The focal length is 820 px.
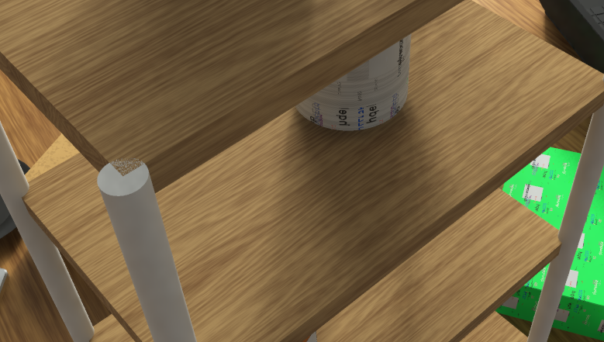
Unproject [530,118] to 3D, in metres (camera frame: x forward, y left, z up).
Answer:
(0.444, -0.124, 0.029)

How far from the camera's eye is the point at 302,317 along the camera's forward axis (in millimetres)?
367

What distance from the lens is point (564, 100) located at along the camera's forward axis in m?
0.452

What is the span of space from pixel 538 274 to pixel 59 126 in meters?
0.662

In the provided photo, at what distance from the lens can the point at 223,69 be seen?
264mm

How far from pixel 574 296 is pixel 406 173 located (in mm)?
465

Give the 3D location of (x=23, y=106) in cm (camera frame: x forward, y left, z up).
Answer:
(113.6, 38.7, 8.9)

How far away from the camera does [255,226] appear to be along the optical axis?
403 millimetres

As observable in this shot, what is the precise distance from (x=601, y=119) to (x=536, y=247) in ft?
0.396

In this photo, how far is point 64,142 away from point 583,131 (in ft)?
2.115

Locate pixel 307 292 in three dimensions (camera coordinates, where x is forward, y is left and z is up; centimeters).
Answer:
(37.6, -0.2, -5.6)

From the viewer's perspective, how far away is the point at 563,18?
42.22 inches

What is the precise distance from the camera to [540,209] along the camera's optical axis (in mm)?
890

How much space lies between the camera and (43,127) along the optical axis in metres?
1.105

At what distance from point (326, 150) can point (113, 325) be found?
20.4 cm

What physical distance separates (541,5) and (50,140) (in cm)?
72.8

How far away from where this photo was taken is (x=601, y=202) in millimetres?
892

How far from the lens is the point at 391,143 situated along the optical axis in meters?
0.436

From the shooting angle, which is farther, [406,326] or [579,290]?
[579,290]
